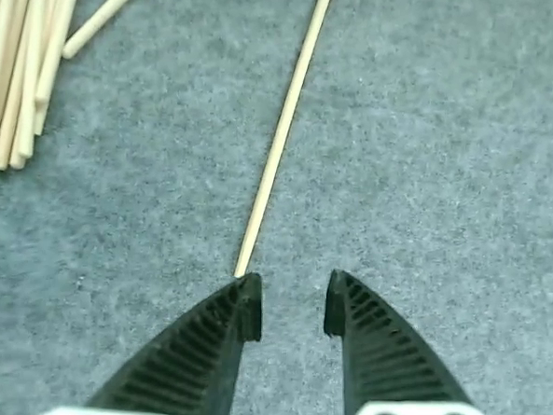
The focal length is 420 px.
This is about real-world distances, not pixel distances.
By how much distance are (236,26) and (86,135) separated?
0.307 ft

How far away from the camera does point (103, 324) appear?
0.192 m

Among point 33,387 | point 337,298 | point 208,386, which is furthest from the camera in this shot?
point 33,387

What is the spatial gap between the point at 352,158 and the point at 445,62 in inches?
3.11

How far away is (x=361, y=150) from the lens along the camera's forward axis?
21.9 cm

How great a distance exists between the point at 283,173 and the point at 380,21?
103 mm

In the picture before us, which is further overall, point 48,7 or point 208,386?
point 48,7

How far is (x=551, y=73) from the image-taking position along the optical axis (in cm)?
23.8

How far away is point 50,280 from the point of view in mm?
193

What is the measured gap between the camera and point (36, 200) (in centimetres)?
19.8

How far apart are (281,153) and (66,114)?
104 millimetres

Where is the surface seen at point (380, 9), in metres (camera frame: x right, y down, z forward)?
(0.058, -0.110, 0.233)

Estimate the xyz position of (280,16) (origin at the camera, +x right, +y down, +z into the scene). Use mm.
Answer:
(2, -102, 226)

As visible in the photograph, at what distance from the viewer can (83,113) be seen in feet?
0.676

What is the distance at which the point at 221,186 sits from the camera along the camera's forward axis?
20.8cm

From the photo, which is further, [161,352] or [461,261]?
[461,261]

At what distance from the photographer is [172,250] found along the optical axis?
0.201m

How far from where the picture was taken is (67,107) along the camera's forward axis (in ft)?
0.675

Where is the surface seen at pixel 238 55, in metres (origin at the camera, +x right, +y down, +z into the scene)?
(-0.020, -0.079, 0.220)

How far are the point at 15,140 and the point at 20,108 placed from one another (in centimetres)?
1.5

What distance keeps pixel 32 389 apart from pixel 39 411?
0.010 metres

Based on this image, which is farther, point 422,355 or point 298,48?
point 298,48

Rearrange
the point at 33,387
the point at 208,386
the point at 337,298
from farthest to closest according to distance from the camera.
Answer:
the point at 33,387 > the point at 337,298 > the point at 208,386
